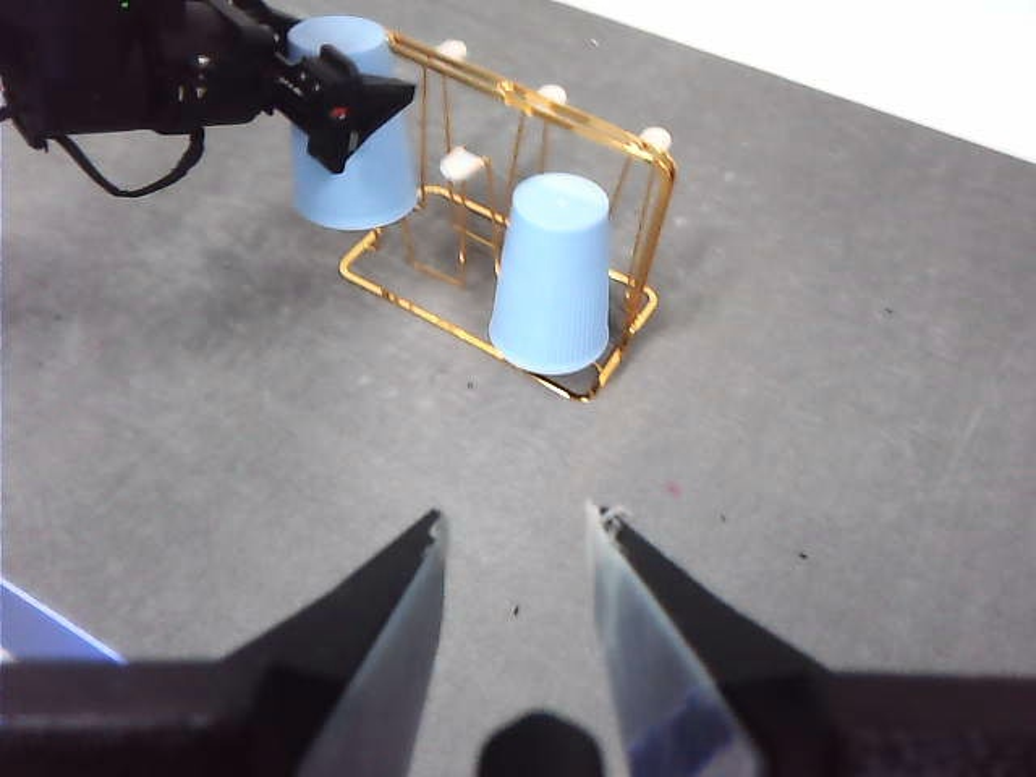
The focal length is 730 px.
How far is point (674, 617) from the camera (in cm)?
9.2
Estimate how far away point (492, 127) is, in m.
0.69
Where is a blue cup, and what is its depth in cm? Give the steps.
Location: (547, 327)
Edge pixels: (548, 374), (551, 174)
Span in the image = √((551 − 548)² + (374 − 174)²) = 200 px
Physical span ≈ 12.6 cm
Depth = focal length × physical span ÷ span in the image = 730 × 12.6 ÷ 200 = 46.0 cm
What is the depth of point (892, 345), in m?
0.57
